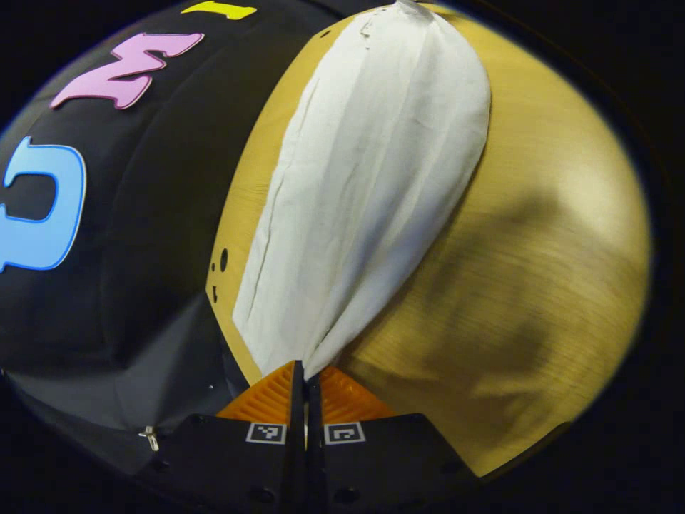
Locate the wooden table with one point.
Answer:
[536,285]

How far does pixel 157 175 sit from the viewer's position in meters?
0.340

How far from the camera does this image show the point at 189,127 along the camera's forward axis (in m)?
0.348

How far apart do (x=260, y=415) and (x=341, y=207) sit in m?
0.171

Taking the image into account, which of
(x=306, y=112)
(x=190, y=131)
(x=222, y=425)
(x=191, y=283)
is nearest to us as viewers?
(x=222, y=425)

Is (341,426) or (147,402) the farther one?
(147,402)

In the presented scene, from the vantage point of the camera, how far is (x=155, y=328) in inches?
17.13

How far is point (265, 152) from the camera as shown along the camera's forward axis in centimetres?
38.9

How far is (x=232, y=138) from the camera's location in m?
0.457

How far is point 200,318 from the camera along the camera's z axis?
1.774 feet

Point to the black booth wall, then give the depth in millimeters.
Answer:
[150,235], 377 millimeters

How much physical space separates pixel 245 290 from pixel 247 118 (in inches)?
19.88

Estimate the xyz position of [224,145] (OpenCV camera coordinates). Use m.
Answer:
(-0.279, -0.321, 0.448)

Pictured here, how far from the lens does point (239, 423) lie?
0.057 m

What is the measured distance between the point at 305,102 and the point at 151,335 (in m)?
0.710

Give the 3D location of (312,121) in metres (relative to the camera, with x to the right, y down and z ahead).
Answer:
(-0.032, -0.204, 0.250)

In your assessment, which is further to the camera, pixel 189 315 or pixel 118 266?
pixel 189 315

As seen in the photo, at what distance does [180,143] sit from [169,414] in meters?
0.790

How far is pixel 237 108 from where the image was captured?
1.376 feet
